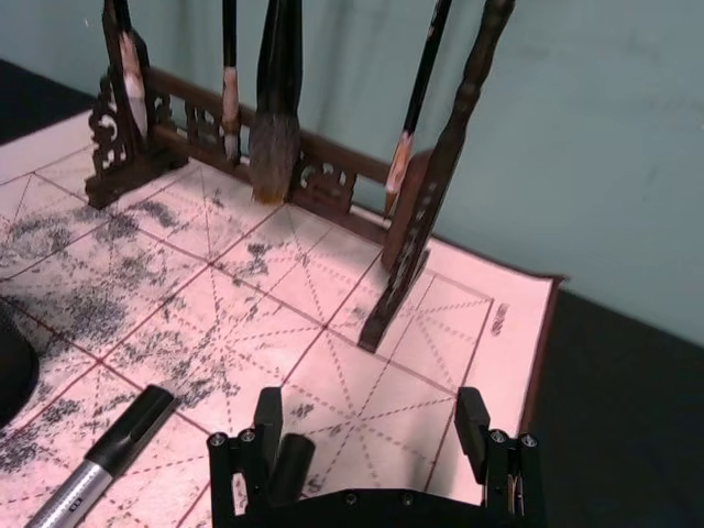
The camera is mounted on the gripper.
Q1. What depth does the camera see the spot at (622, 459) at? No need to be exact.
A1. 259mm

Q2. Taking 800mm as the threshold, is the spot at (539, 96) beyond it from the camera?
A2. no

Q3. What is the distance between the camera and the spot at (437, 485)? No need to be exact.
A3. 234mm

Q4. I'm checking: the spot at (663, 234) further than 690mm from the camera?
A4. no

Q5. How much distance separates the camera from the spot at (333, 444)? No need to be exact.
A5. 242mm

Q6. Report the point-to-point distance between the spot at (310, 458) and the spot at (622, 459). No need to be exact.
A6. 188mm

